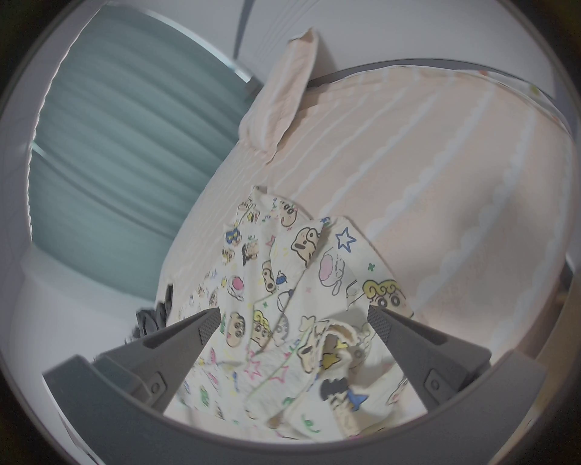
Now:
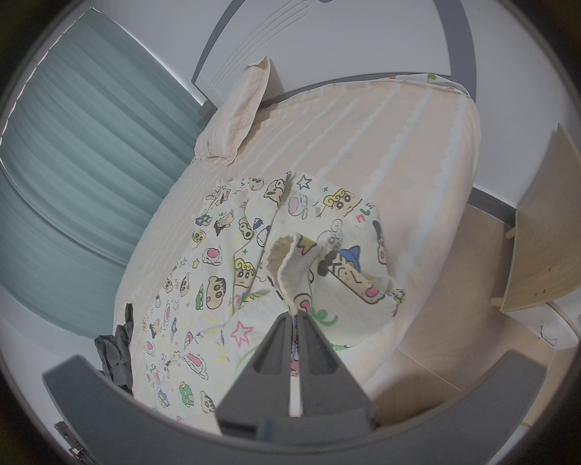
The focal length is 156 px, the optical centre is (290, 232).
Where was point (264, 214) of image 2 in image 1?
[288, 271]
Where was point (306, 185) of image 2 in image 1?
[347, 246]
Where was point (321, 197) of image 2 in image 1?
[362, 276]
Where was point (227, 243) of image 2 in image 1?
[250, 280]
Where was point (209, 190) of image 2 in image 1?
[245, 193]
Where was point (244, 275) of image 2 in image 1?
[261, 332]
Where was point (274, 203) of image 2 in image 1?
[302, 261]
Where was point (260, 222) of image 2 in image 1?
[283, 278]
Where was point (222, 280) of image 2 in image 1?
[243, 320]
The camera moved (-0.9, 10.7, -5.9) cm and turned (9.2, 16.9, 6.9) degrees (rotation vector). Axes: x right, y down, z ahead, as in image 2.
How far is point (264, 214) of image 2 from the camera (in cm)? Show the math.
Same point in image 1: (288, 271)
Lens distortion: small
With the camera's turn undone = (288, 271) rotated by (-9.2, -16.9, -6.9) degrees = (246, 305)
Disparity in y = 305 − 214 = 91 px
Pixels from centre = 305 − 232 = 73 px
Depth = (focal length × move down − pixels from centre × move ahead) ÷ disparity = (156 × 10.7 − 73 × (-5.9)) ÷ 91 = (1669.2 − (-430.7)) ÷ 91 = 2099.9 ÷ 91 = 23.1 cm
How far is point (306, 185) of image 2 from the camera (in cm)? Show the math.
Same point in image 1: (347, 246)
Lens distortion: small
With the camera's turn undone = (347, 246) rotated by (-9.2, -16.9, -6.9) degrees = (302, 266)
Disparity in y = 266 − 185 = 81 px
Pixels from centre = 266 − 232 = 34 px
Depth = (focal length × move down − pixels from centre × move ahead) ÷ disparity = (156 × 10.7 − 34 × (-5.9)) ÷ 81 = (1669.2 − (-200.6)) ÷ 81 = 1869.8 ÷ 81 = 23.1 cm
